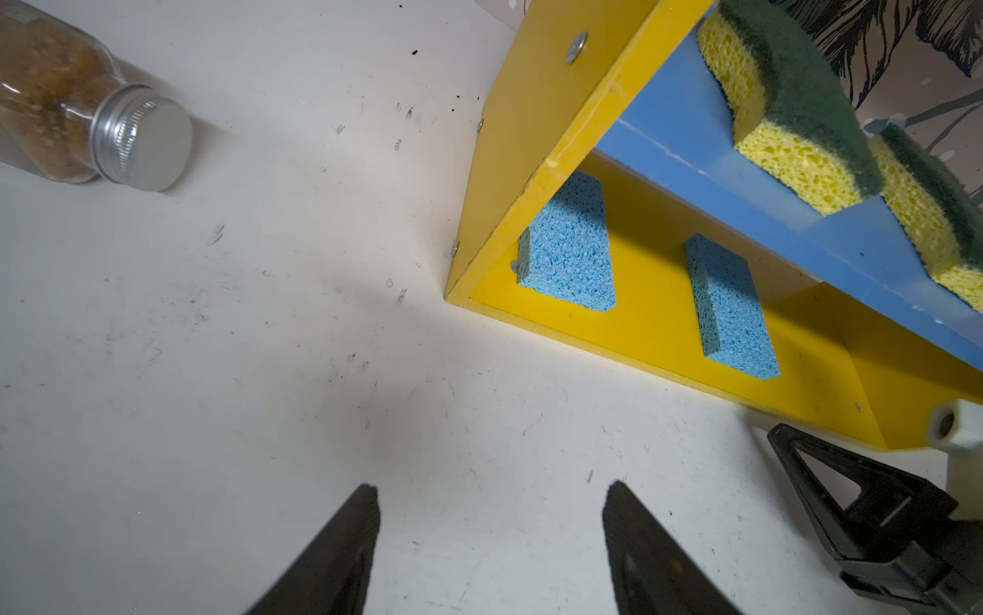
Q1. Is the wavy sponge seen at (796, 129) on the gripper's right or left side? Return JSON.
A1. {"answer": "right"}

Q2. The bottle seen at (87, 124) — how far ahead of the fingertips along the approach axis? (in mm) Return JSON.
A2. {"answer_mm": 96}

Q3. whats the distance to the light blue sponge seen at (728, 306) from the gripper fingers
(in mm) Return JSON.
A3. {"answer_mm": 313}

Q4. Compute the x-y correction (tool frame, no approach) needed to point the gripper at the bottle seen at (87, 124). (in mm) Return JSON. Positive means left and up.
A4. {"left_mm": 162, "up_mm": 84}

